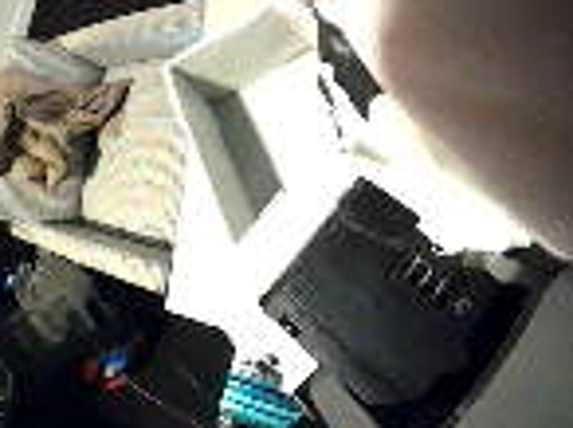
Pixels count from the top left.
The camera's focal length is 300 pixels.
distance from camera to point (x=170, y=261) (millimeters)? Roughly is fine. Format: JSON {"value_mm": 686}
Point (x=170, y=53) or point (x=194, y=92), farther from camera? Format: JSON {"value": "point (x=170, y=53)"}
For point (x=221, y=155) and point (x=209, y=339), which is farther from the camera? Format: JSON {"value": "point (x=209, y=339)"}
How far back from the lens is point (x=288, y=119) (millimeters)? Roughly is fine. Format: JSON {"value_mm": 447}
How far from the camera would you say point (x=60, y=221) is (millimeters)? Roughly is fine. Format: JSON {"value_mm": 830}
